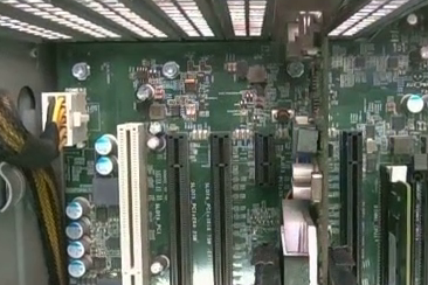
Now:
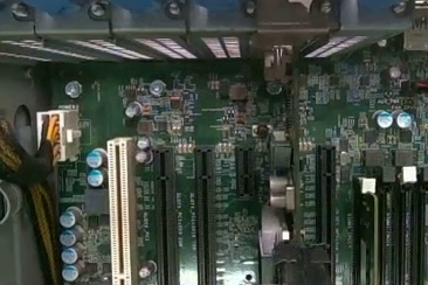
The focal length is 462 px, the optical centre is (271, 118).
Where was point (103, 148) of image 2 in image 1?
[113, 134]
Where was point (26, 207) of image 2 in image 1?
[29, 195]
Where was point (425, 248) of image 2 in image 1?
out of view
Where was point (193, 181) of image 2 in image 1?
[208, 170]
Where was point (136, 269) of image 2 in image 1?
[147, 264]
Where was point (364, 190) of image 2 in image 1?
[393, 179]
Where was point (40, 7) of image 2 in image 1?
out of view
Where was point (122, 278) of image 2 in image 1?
[132, 274]
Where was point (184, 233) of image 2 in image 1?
[198, 225]
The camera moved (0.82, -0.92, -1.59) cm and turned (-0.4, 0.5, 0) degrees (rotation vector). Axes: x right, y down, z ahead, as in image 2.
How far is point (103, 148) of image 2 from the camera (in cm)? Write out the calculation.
In image 1: (113, 134)
Lens distortion: small
Without the rotation = (113, 134) rotated by (0.4, -0.5, 0) degrees = (109, 131)
Disparity in y = 131 - 148 = -17 px
Pixels from centre = 131 - 118 = 13 px
Depth = (focal length * move down - pixels from centre * move ahead) / disparity = (462 * (-0.92) - 13 * (-1.59)) / (-17) = (-425.04 - (-20.67)) / (-17) = -404.37 / (-17) = 23.8 cm
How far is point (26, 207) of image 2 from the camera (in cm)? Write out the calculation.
In image 1: (29, 195)
Lens distortion: small
Without the rotation = (29, 195) rotated by (0.4, -0.5, 0) degrees = (24, 192)
Disparity in y = 192 - 207 = -15 px
Pixels from centre = 192 - 118 = 74 px
Depth = (focal length * move down - pixels from centre * move ahead) / disparity = (462 * (-0.92) - 74 * (-1.59)) / (-15) = (-425.04 - (-117.66)) / (-15) = -307.38 / (-15) = 20.5 cm
